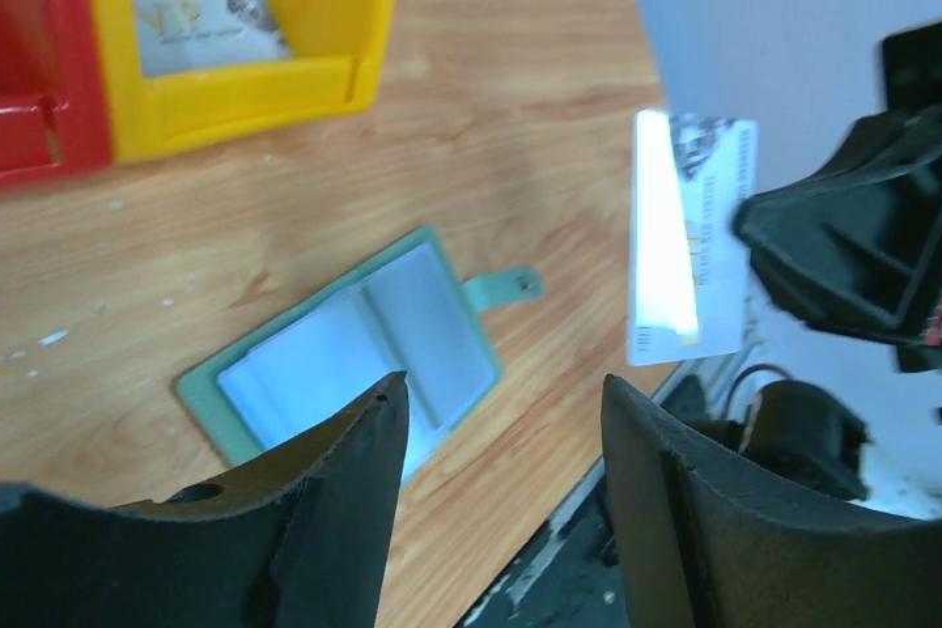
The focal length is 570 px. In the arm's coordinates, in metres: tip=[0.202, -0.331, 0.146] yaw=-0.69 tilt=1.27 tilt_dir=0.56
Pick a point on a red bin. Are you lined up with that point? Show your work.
Red bin: pixel (26, 130)
Going straight down, the gripper lands at: (279, 411)
Offset right in the picture ≈ -0.101 m
Offset up in the picture ≈ 0.072 m
Picture right, in the arm's axes = (cos(yaw), sin(yaw)) = (cos(-0.69), sin(-0.69)) = (0.771, -0.637)
Picture up, in the arm's axes = (-sin(yaw), cos(yaw)) = (0.637, 0.771)
Move = offset right × picture right + offset up × picture up = -0.101 × (0.771, -0.637) + 0.072 × (0.637, 0.771) = (-0.032, 0.120) m
Target = tip + move = (0.202, -0.331) + (-0.032, 0.120) = (0.170, -0.211) m
Length of the move = √((-0.032)² + 0.120²) = 0.124 m
Lined up (within 0.02 m)? 0.124 ≥ 0.02, so no
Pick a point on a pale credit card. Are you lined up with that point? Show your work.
Pale credit card: pixel (692, 149)
Going straight down, the gripper lands at: (279, 411)
Offset right in the picture ≈ 0.058 m
Offset up in the picture ≈ 0.083 m
Picture right, in the arm's axes = (cos(yaw), sin(yaw)) = (cos(-0.69), sin(-0.69)) = (0.771, -0.637)
Picture up, in the arm's axes = (-sin(yaw), cos(yaw)) = (0.637, 0.771)
Move = offset right × picture right + offset up × picture up = 0.058 × (0.771, -0.637) + 0.083 × (0.637, 0.771) = (0.098, 0.027) m
Target = tip + move = (0.202, -0.331) + (0.098, 0.027) = (0.300, -0.304) m
Length of the move = √(0.098² + 0.027²) = 0.102 m
Lined up (within 0.02 m)? 0.102 ≥ 0.02, so no
